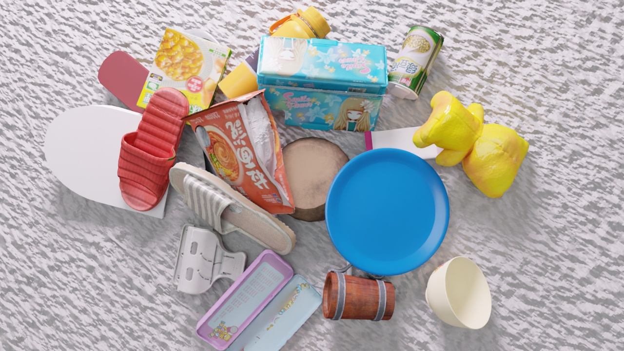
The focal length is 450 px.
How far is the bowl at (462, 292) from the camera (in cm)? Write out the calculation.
Edges: (459, 256), (459, 327)
Real size across the view ≈ 12.2 cm
Size in the image = 327 − 256 = 71 px
Distance from the camera = focal length × real size ÷ size in the image = 450 × 12.2 ÷ 71 = 77.3 cm
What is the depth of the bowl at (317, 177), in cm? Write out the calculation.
Edges: (313, 136), (313, 221)
Real size across the view ≈ 15.7 cm
Size in the image = 221 − 136 = 85 px
Distance from the camera = focal length × real size ÷ size in the image = 450 × 15.7 ÷ 85 = 83.1 cm
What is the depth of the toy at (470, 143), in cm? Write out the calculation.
Edges: (430, 104), (521, 163)
Real size across the view ≈ 18.7 cm
Size in the image = √((521 − 430)² + (163 − 104)²) = 108 px
Distance from the camera = focal length × real size ÷ size in the image = 450 × 18.7 ÷ 108 = 77.9 cm
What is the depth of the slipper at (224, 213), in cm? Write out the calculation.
Edges: (169, 170), (288, 253)
Real size across the view ≈ 26.9 cm
Size in the image = √((288 − 169)² + (253 − 170)²) = 145 px
Distance from the camera = focal length × real size ÷ size in the image = 450 × 26.9 ÷ 145 = 83.5 cm
